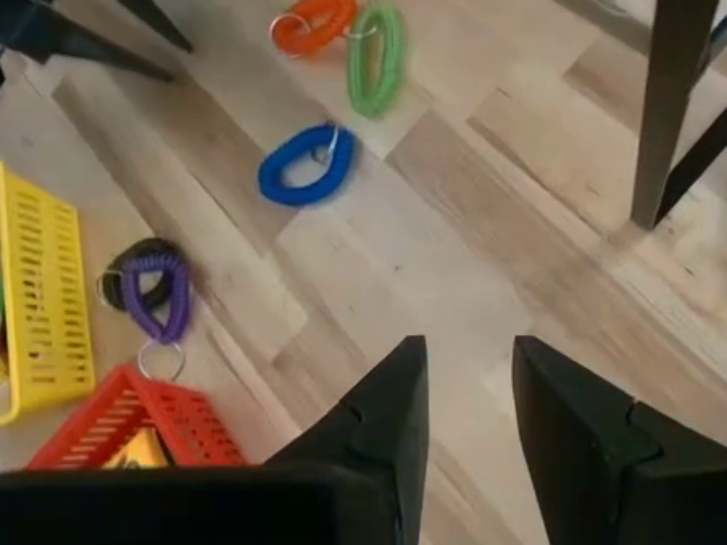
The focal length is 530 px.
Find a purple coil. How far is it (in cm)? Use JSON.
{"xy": [158, 263], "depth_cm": 30.4}
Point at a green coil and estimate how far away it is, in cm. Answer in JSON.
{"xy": [374, 94], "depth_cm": 29.1}
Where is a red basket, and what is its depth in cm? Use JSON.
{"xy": [134, 402], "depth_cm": 26.7}
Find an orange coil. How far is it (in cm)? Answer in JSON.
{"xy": [331, 5], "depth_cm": 30.2}
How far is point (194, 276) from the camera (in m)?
0.316
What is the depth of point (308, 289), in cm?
28.9
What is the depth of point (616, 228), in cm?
24.2
